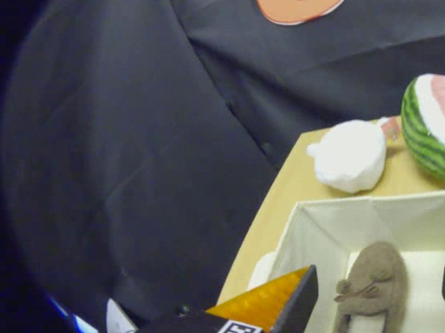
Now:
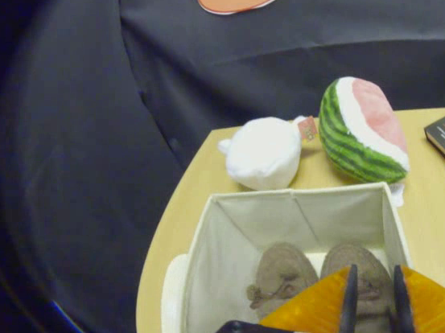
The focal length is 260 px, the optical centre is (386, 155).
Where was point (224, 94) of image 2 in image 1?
[310, 99]
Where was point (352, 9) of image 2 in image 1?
[419, 4]
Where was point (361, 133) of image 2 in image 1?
[442, 134]
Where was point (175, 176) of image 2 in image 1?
[268, 177]
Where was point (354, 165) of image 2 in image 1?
[436, 165]
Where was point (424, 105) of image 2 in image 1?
out of view
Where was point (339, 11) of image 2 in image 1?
[407, 8]
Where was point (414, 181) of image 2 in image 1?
out of view
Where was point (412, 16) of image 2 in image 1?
out of view
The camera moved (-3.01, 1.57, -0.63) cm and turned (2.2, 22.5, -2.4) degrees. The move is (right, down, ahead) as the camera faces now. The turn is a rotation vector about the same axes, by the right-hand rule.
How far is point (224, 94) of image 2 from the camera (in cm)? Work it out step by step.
In image 1: (310, 99)
Lens distortion: too large to triangulate
Estimated depth ≈ 64.9 cm
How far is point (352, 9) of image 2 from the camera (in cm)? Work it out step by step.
In image 1: (419, 4)
Lens distortion: too large to triangulate
Estimated depth ≈ 56.9 cm
